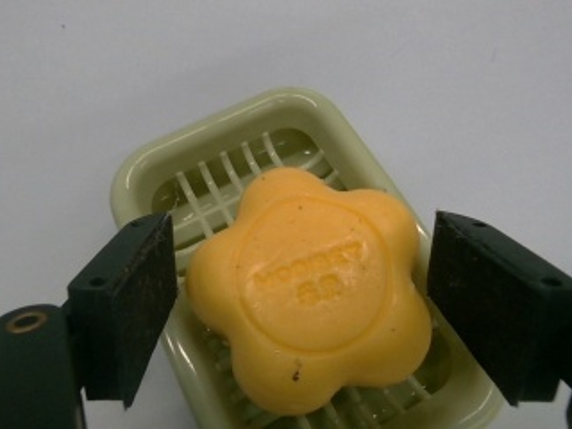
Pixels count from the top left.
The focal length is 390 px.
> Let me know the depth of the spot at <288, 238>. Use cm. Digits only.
9.8
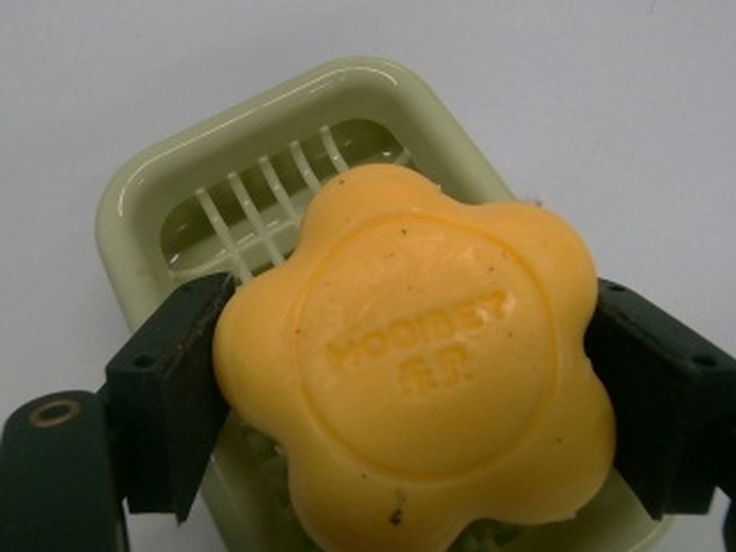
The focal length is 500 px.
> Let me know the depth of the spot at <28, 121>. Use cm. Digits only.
15.1
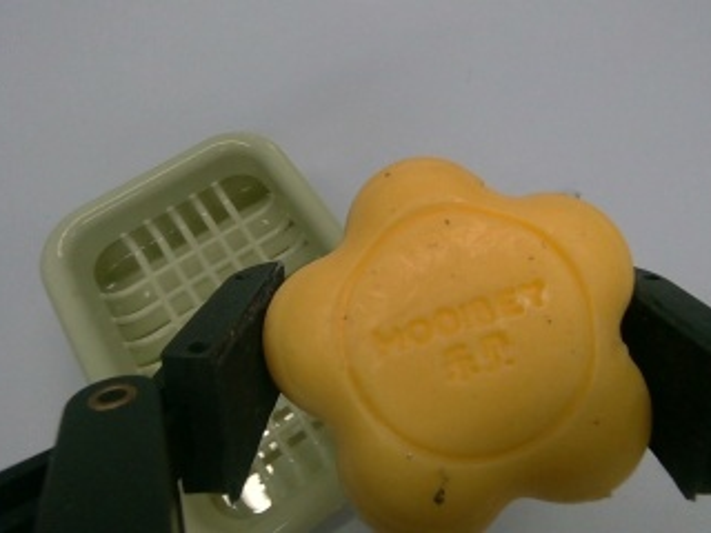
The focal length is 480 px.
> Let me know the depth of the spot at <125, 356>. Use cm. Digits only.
15.1
